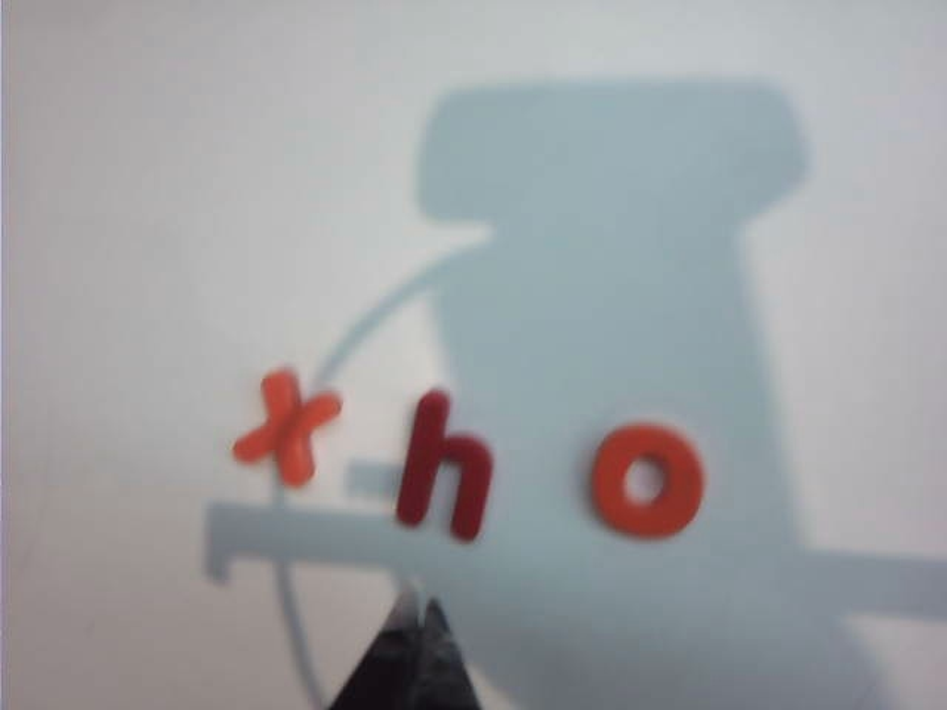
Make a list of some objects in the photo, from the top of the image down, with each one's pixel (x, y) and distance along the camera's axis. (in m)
1. red letter x: [287, 428], 0.163 m
2. red letter h: [429, 444], 0.158 m
3. red letter o: [679, 500], 0.149 m

